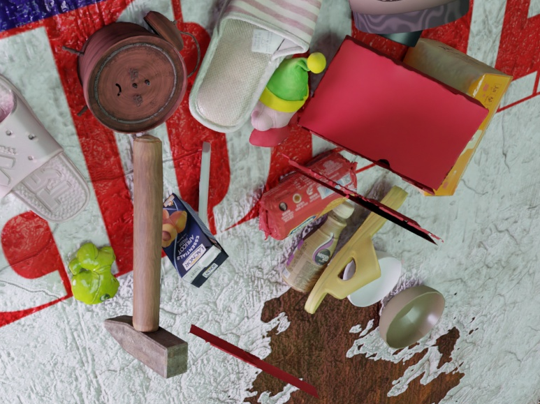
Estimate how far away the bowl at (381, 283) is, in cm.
117.5
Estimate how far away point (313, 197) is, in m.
0.933
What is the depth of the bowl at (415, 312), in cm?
131.4
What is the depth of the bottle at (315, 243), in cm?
106.0
